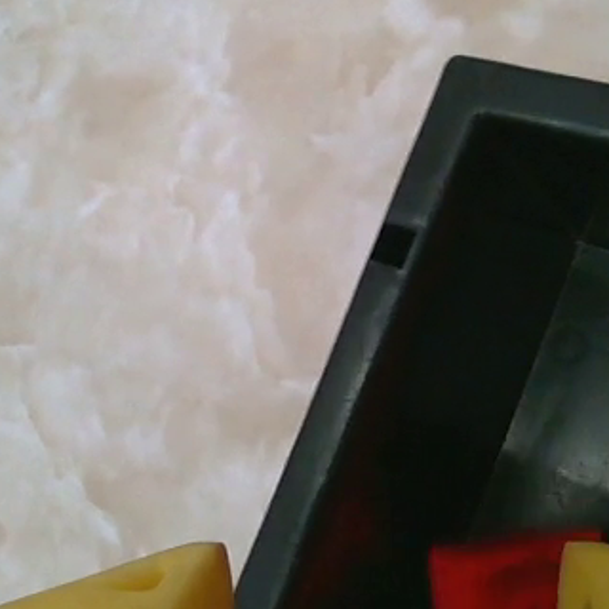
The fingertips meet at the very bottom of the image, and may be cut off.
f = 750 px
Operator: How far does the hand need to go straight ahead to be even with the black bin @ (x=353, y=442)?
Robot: Close to 0.035 m.
